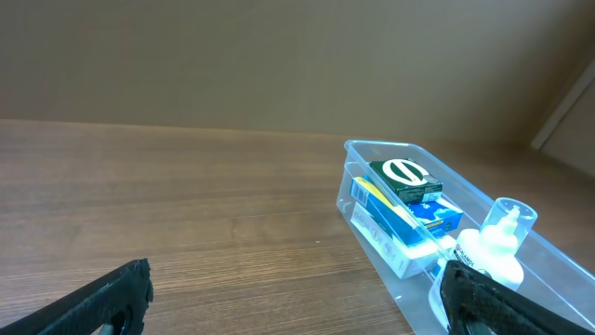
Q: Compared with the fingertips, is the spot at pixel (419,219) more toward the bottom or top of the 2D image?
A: Top.
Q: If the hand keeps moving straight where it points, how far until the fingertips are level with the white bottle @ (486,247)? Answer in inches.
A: 5.1 inches.
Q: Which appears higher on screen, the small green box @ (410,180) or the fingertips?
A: The small green box @ (410,180).
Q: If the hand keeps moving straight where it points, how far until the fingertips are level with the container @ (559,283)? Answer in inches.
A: 5.2 inches.
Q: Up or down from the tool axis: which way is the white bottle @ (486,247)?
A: Down.
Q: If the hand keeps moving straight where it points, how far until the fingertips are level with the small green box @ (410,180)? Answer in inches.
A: 9.4 inches.
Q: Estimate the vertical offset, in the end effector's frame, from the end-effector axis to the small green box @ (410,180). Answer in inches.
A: Down by 3.8 inches.
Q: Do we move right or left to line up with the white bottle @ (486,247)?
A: Right.
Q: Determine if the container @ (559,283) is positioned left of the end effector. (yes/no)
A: No.
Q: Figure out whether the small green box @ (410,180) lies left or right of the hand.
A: Right.
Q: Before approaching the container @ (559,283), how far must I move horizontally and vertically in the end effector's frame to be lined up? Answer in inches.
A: Right by 9.5 inches; down by 5.7 inches.
